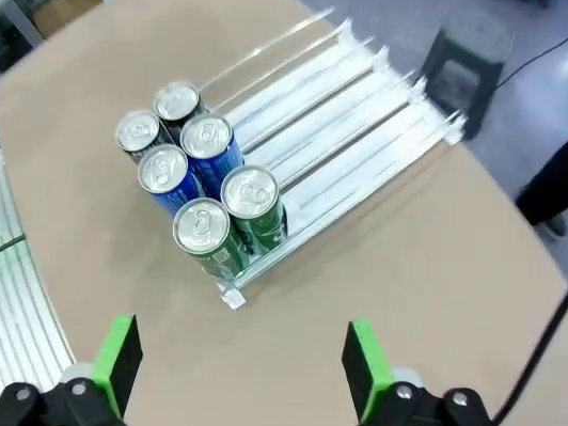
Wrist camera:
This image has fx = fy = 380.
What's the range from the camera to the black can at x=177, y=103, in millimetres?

406

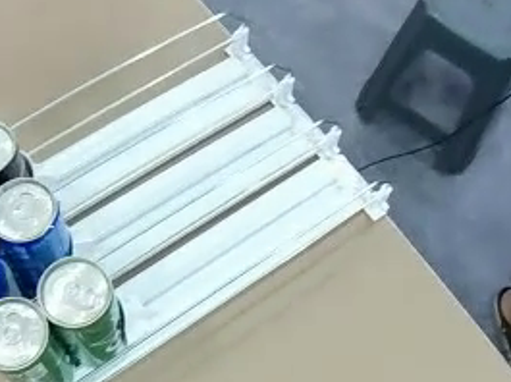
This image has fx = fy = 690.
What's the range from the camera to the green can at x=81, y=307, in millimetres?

461

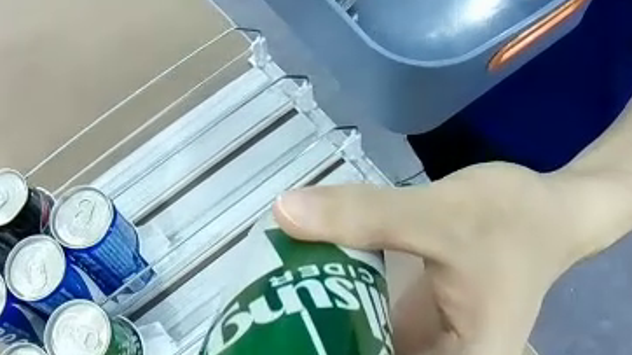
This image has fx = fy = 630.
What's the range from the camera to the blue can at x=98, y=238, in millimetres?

456

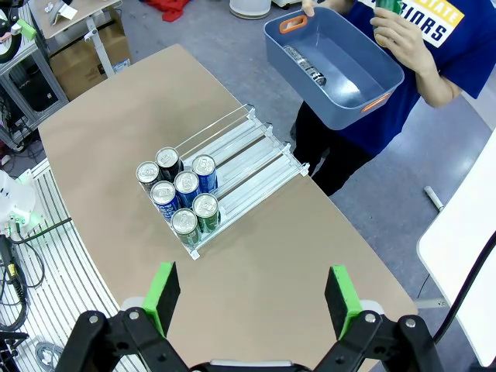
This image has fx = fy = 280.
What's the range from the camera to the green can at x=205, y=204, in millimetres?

548

